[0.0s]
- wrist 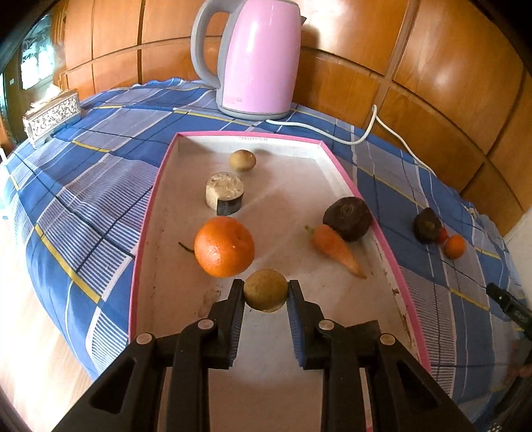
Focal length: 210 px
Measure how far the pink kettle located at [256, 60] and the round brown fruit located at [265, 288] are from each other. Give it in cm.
32.5
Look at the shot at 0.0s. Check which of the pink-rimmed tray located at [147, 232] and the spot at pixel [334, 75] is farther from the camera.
spot at pixel [334, 75]
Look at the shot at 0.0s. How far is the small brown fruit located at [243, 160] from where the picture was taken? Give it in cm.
20.2
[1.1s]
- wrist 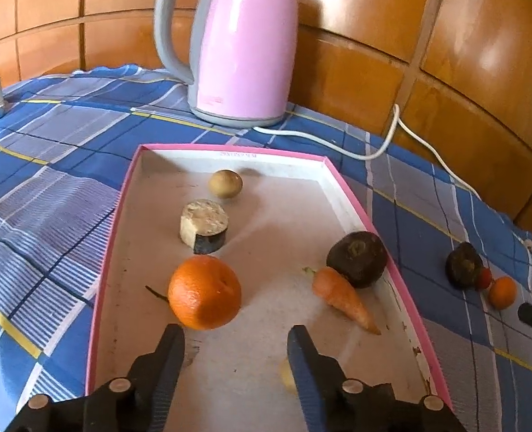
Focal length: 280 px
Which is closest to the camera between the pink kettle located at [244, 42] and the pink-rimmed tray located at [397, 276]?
pink-rimmed tray
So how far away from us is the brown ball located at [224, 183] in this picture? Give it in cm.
23.0
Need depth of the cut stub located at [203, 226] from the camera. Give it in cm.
18.2
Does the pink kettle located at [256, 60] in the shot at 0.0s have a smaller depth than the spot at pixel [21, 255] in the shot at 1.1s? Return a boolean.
false
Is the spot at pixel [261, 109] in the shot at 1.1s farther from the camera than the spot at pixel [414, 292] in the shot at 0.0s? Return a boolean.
true
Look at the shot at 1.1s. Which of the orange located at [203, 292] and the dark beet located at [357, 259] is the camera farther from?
dark beet
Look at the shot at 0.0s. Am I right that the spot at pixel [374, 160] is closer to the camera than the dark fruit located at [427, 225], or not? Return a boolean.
false
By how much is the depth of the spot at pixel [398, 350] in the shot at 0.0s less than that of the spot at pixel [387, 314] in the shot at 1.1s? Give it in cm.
12.7
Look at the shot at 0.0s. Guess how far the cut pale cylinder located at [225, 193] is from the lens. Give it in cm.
16.2
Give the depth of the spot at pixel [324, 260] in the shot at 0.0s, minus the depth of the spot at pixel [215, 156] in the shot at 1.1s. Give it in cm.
-9.6
